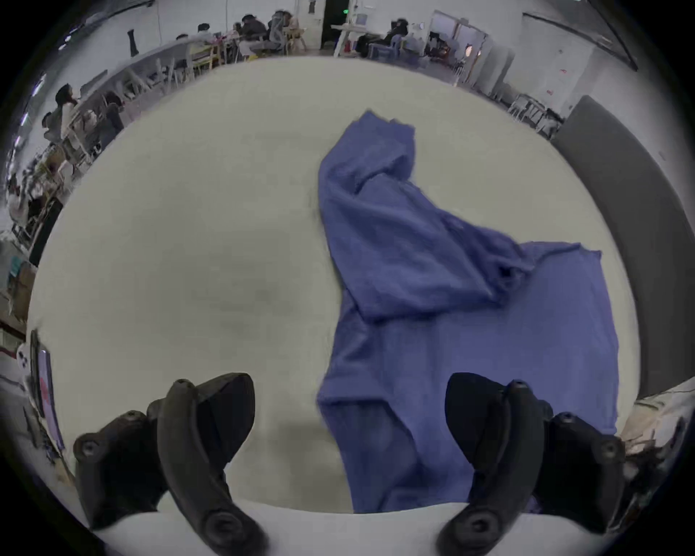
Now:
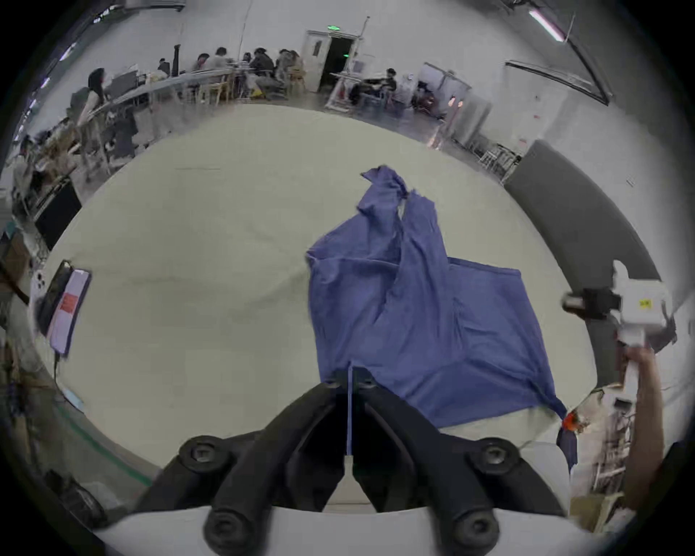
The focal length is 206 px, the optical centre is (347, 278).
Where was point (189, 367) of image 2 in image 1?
out of view
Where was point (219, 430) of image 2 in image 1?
out of view
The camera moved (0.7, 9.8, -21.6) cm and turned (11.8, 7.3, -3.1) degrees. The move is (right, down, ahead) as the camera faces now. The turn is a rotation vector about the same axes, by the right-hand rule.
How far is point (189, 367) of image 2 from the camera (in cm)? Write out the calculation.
Match in image 1: out of view, so can't triangulate
Estimated depth ~ 18.1 cm
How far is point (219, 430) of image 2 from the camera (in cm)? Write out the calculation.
Match in image 1: out of view, so can't triangulate
Estimated depth ~ 15.5 cm
